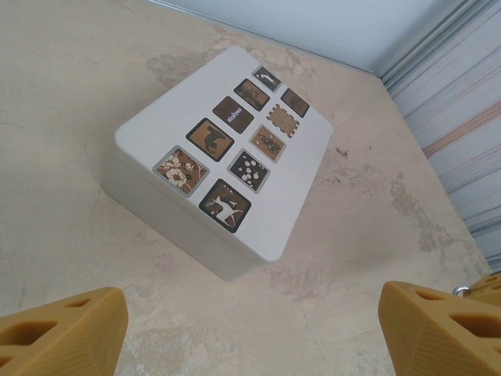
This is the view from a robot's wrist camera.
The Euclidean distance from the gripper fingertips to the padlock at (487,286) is 11 in.
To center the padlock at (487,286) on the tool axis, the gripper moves 8 in right and 5 in down.
